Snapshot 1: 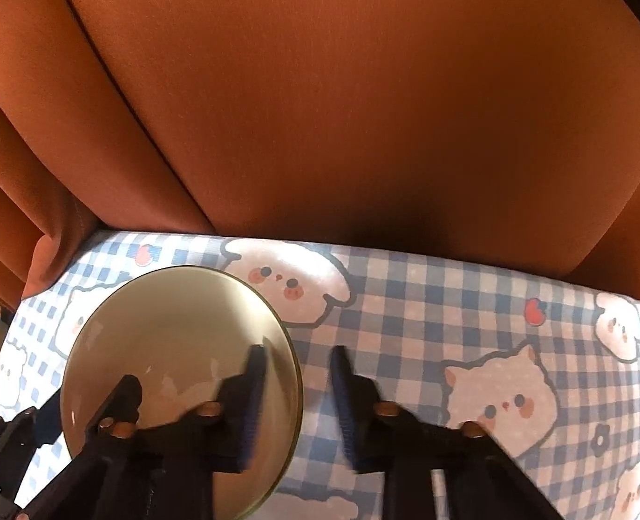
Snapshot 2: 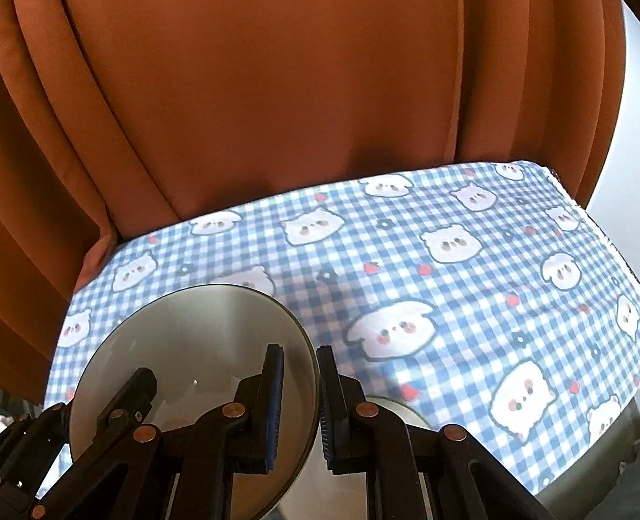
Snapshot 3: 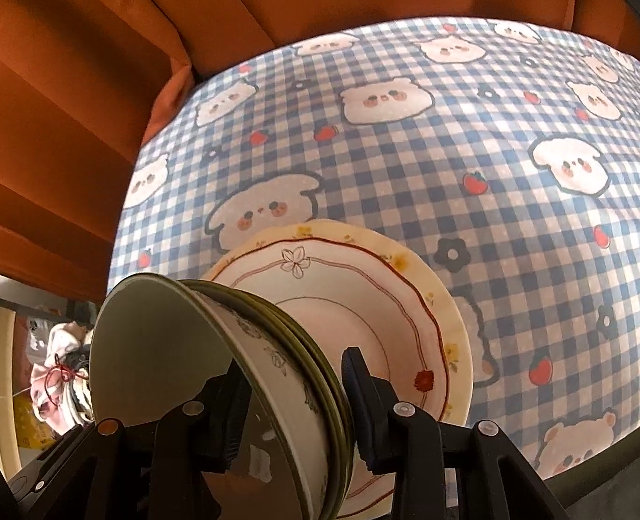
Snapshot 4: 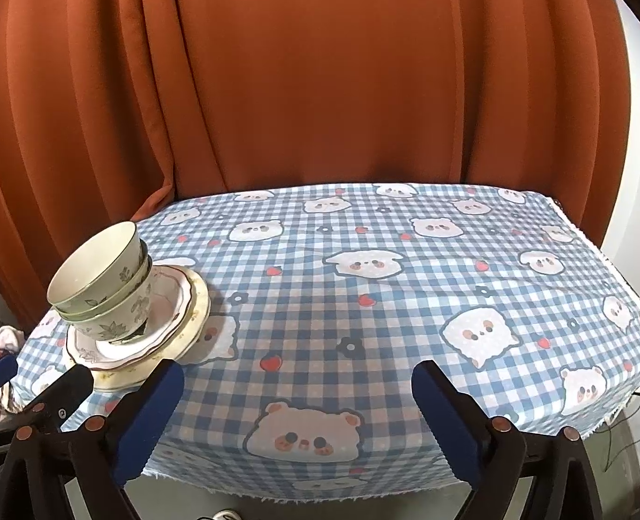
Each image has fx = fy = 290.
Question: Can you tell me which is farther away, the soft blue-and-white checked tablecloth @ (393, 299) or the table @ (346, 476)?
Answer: soft blue-and-white checked tablecloth

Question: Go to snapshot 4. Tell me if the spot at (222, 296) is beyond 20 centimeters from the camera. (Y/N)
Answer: Y

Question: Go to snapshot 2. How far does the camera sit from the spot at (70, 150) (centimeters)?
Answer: 30.8

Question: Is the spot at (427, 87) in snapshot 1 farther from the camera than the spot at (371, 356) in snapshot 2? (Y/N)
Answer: N

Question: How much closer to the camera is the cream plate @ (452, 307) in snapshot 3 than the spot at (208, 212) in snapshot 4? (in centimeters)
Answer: 45.9

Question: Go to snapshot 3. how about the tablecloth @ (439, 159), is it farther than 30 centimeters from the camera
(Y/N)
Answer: N

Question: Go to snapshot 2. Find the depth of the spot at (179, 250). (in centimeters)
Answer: 46.9

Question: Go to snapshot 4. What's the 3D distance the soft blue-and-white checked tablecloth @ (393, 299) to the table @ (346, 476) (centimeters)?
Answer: 21.6

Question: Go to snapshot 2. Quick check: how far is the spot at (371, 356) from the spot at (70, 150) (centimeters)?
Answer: 54.6

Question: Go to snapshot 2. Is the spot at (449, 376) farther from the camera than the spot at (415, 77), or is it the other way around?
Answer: spot at (415, 77)

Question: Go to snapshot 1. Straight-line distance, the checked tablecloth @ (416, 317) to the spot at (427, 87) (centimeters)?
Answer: 14.2

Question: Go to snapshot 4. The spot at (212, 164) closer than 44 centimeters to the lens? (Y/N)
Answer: N

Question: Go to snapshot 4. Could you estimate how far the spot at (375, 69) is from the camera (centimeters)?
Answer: 51.6

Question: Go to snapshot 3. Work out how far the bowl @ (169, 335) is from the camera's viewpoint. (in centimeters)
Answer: 11.8

